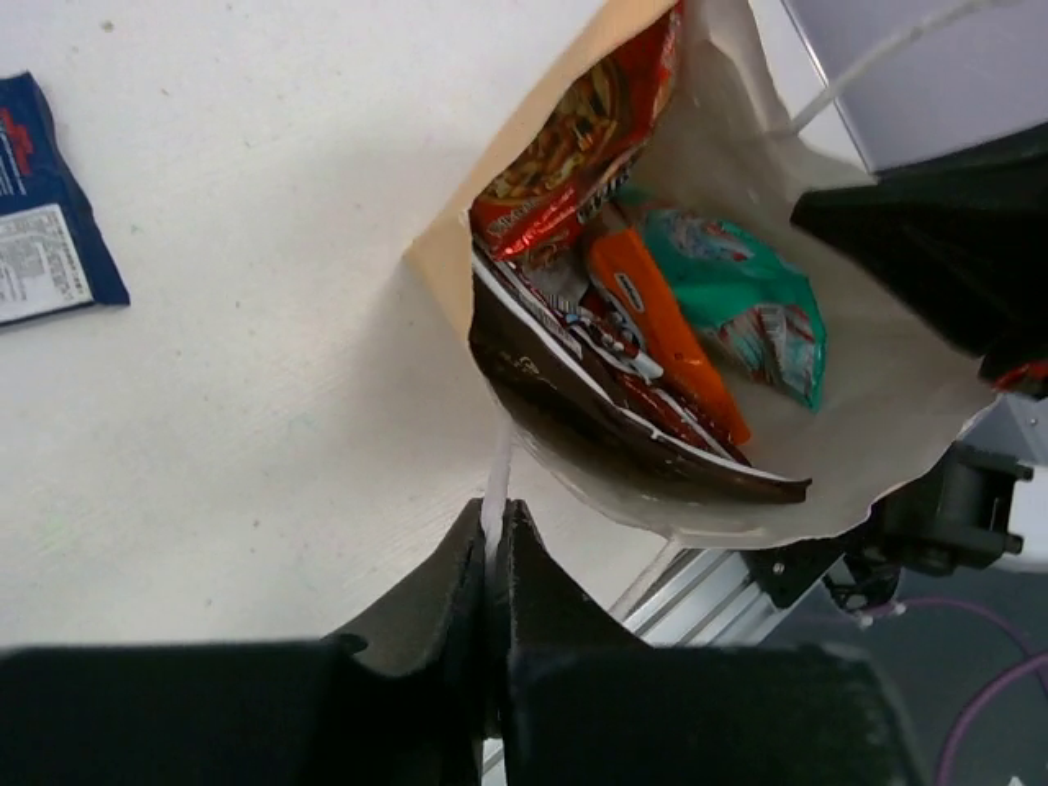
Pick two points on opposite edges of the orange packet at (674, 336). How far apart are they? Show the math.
Actual size: about 2.3 cm
Opposite edges: (647, 353), (690, 327)
Size in the image = sqrt((690 - 647)^2 + (353 - 327)^2) = 50 px
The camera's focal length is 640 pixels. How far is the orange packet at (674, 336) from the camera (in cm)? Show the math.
Depth = focal length * actual size / size in the image = 640 * 2.3 / 50 = 29.4 cm
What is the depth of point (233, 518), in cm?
37.9
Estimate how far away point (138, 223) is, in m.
0.376
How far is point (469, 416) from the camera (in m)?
0.440
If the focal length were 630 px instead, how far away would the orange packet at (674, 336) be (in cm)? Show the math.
Depth = focal length * actual size / size in the image = 630 * 2.3 / 50 = 29.0 cm
